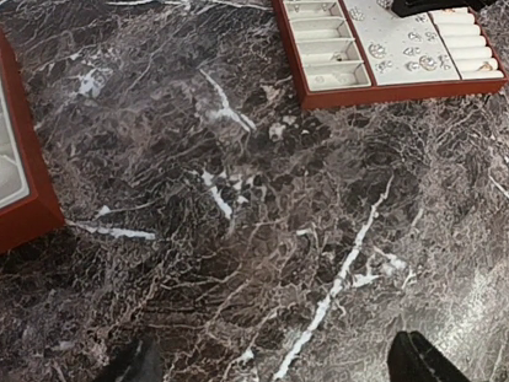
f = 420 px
The box @ 355,53 — how far ahead of the fingertips along the approach axis (m)? Roughly is fine.
Answer: Roughly 0.29m.
Which way should the end effector shift to line up with the box @ 355,53, left or right?
Answer: Right.
